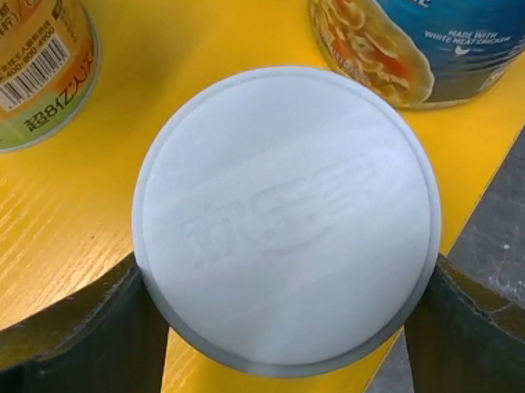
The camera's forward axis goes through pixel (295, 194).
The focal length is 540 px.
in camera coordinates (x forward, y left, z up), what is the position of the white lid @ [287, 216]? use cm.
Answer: (11.1, 0.2, -0.5)
